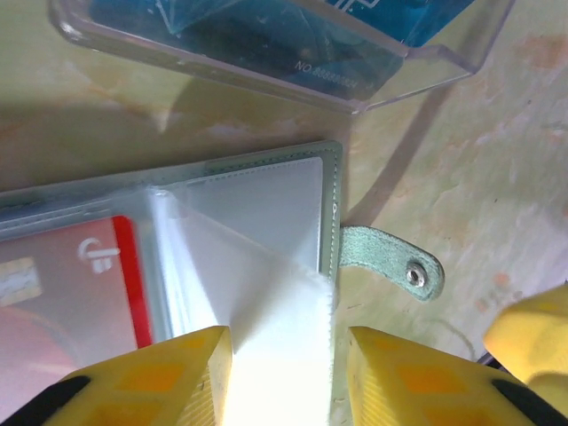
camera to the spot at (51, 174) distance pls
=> 8.7 centimetres
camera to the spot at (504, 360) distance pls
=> 10.8 centimetres
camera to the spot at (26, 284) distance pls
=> 8.3 centimetres
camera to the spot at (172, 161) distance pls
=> 10.5 centimetres
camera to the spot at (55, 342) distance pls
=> 9.1 centimetres
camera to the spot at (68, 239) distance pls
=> 8.5 centimetres
